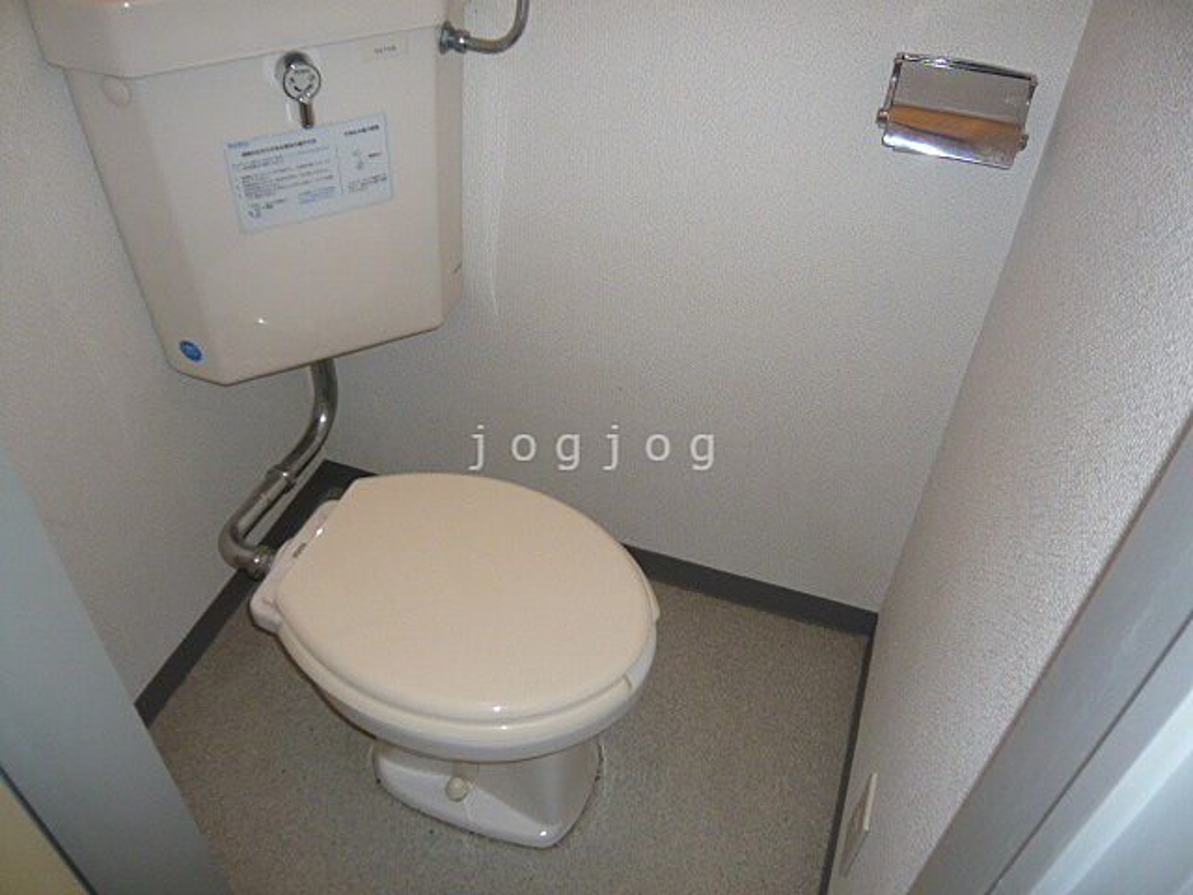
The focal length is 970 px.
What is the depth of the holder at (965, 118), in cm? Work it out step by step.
Opposite edges: (877, 109), (1027, 134)
True size: about 15.8 cm
Size in the image = sqrt((1027 - 877)^2 + (134 - 109)^2) = 152 px
Distance from the camera = focal length * true size / size in the image = 970 * 15.8 / 152 = 100.8 cm
